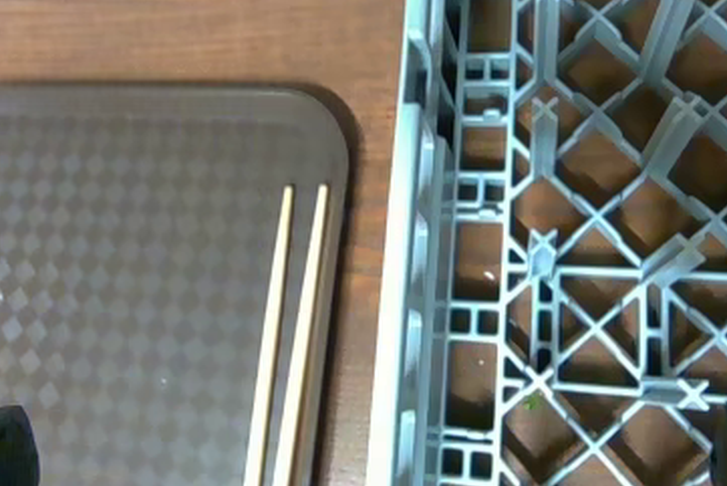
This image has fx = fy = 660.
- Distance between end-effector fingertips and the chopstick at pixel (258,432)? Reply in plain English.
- Straight-line range from the fingertips to the chopstick at pixel (258,432): 10.5 inches.
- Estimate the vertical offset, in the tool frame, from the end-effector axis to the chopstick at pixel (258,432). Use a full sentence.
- For the arm to point straight at the chopstick at pixel (258,432), its up/down shift in the gripper's own frame is 6.8 inches down.
